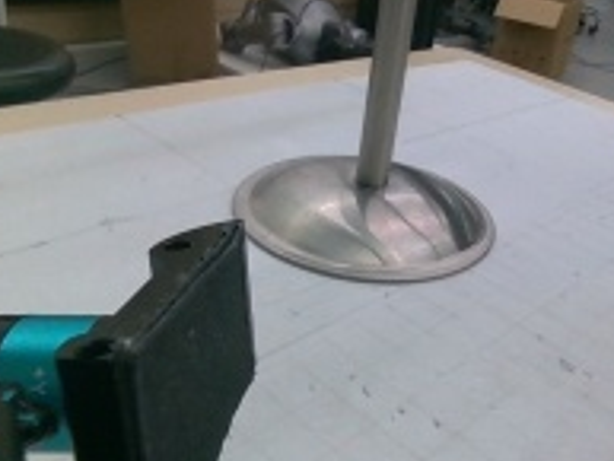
<question>what's the real distance the spot at pixel (103, 309) to the spot at pixel (389, 449)
I need it in millimeters.</question>
<answer>136 mm</answer>
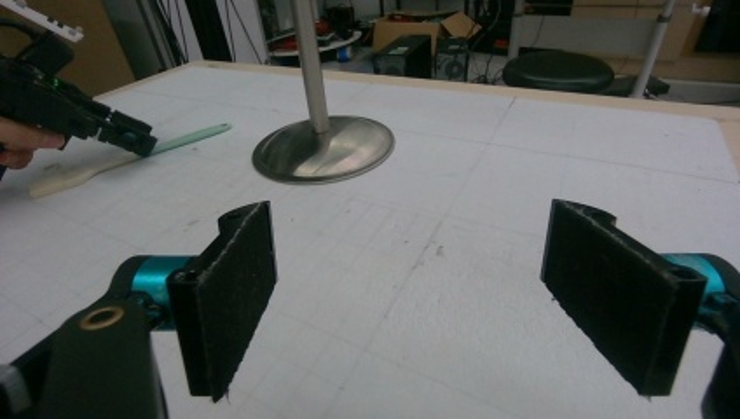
<question>what's the real distance the spot at pixel (294, 254) to the spot at pixel (557, 60)
I need it in millimeters.</question>
<answer>1245 mm</answer>
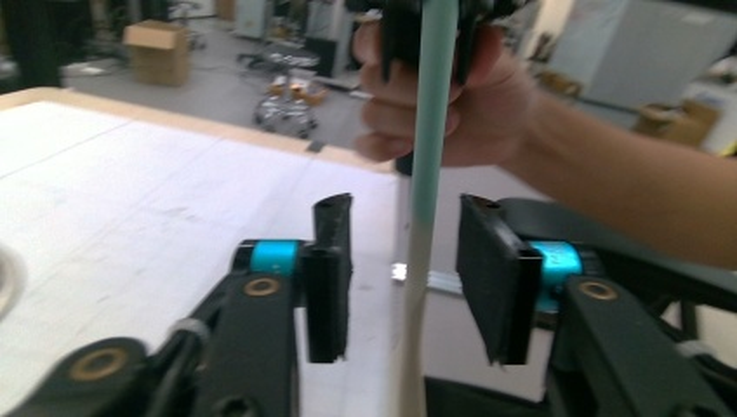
<question>what's the real distance the spot at pixel (113, 277) to the spot at pixel (407, 120)
I need it in millimeters.</question>
<answer>238 mm</answer>
